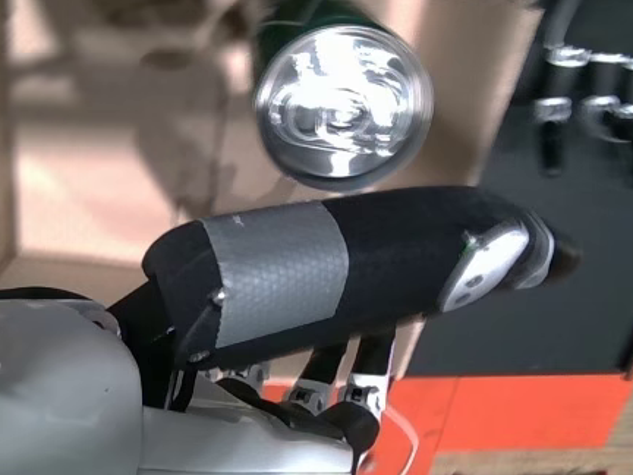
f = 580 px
How far is the point at (498,330) from me, looking through this camera? 42.7 cm
What is the distance between the camera and the point at (210,93)? 30.2 cm
Depth estimate for the point at (616,68), please. 30.0 cm
Depth reading at the point at (425,356)? 43.5 cm
Using depth, how far is the point at (616,68) from the point at (435,65)? 9.6 cm
